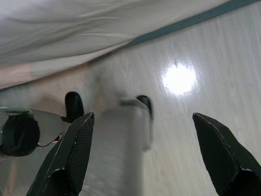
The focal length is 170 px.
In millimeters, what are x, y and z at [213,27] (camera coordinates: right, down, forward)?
(283, -232, 562)

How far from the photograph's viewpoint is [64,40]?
28.8cm

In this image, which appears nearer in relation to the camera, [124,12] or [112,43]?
[124,12]

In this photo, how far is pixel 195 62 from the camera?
0.579 m

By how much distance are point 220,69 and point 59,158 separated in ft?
2.010

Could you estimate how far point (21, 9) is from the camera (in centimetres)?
21.4

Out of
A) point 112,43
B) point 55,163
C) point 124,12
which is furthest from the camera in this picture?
point 112,43

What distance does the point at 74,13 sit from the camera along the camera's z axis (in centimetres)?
23.4

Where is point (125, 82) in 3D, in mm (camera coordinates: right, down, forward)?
(-20, -50, 609)

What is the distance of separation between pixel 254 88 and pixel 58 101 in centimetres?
71.5

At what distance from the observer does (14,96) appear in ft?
2.224

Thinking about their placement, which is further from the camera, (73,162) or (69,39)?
(69,39)

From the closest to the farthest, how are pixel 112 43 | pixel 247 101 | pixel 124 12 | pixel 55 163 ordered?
1. pixel 55 163
2. pixel 124 12
3. pixel 112 43
4. pixel 247 101

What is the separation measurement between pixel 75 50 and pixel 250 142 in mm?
624

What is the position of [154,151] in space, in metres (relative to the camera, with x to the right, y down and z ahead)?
(0.090, 0.205, 0.614)

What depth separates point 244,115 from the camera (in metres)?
0.563

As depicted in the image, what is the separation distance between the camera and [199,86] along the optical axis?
580 mm

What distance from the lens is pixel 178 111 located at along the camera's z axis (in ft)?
1.954

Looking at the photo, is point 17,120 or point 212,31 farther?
point 212,31

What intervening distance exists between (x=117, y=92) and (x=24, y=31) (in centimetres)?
39.8

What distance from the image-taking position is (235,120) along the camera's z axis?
1.861 ft

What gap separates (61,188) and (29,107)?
715 millimetres

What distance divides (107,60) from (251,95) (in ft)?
1.696
